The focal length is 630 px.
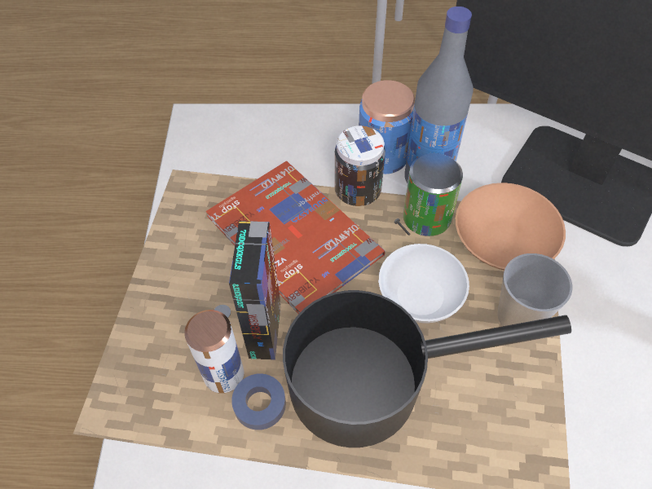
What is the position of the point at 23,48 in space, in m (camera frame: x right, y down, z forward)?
(-1.072, -0.694, 2.222)

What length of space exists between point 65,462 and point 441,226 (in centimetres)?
103.5

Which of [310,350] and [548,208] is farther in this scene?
[548,208]

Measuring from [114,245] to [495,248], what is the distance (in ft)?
3.835

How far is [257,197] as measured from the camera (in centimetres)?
97.2

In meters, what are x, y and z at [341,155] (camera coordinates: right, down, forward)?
(0.022, -0.128, 0.900)

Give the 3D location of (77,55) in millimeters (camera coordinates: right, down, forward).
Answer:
(-872, -661, 2198)

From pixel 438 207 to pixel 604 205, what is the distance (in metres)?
0.281

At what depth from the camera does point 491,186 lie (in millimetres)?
948

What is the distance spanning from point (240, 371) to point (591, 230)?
0.557 metres

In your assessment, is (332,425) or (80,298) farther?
(80,298)

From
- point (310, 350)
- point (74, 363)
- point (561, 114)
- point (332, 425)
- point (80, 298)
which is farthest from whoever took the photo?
point (80, 298)

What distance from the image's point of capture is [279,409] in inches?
30.52

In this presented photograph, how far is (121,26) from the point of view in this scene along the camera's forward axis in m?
2.288

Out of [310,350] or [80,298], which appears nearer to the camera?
[310,350]

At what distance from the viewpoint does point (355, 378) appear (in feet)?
2.667

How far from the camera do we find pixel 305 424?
2.538 feet

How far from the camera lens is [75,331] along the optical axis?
159.4cm

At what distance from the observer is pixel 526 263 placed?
2.699 ft

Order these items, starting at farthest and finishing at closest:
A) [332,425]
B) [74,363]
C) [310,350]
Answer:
[74,363]
[310,350]
[332,425]

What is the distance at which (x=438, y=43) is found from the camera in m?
2.218

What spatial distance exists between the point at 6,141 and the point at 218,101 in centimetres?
66.9

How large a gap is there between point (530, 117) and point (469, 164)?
0.159m
